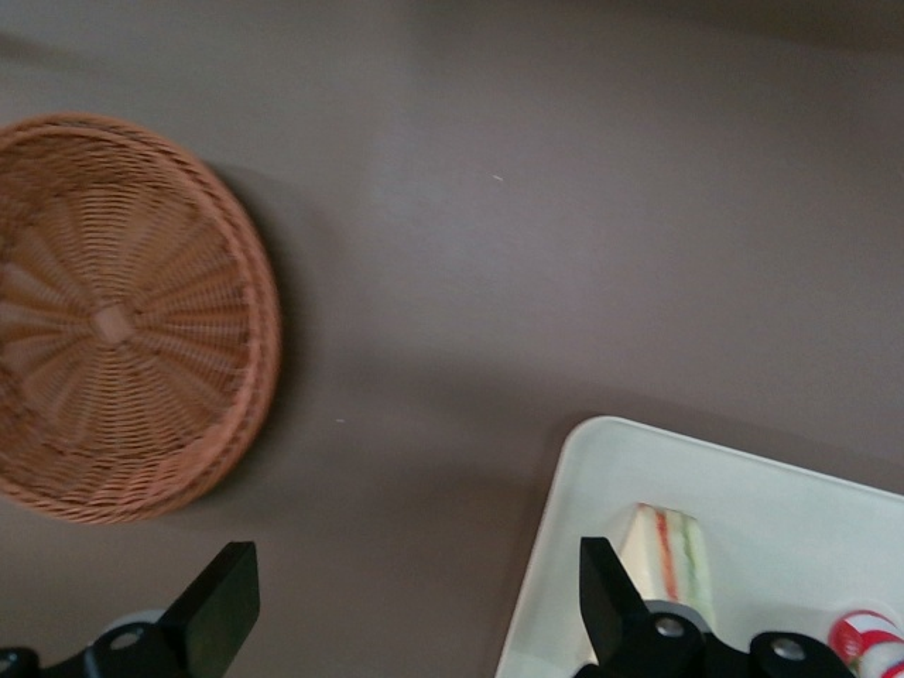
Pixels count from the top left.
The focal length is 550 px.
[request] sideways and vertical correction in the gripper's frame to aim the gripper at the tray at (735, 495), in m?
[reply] right: 0.222 metres, down: 0.098 metres
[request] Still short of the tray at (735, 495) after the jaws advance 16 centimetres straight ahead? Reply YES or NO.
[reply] YES
